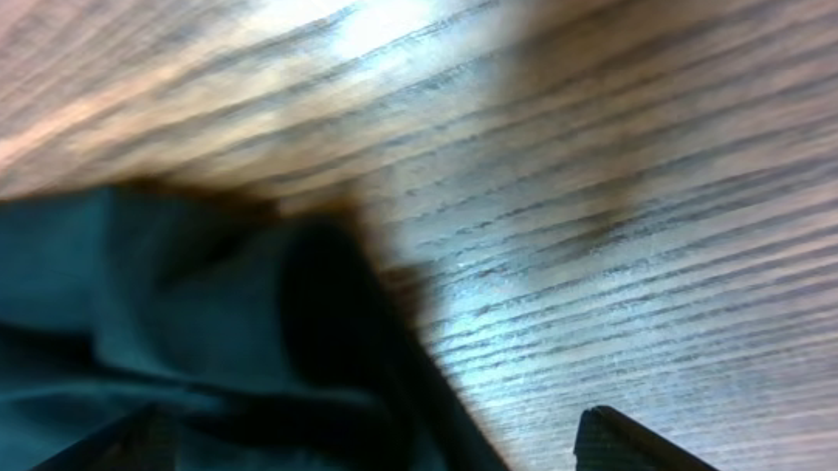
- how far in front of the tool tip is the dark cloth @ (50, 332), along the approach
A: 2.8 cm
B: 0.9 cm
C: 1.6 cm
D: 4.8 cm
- D
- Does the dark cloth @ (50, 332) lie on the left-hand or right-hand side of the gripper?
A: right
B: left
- B
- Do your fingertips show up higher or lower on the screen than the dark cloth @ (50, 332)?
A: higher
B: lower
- B
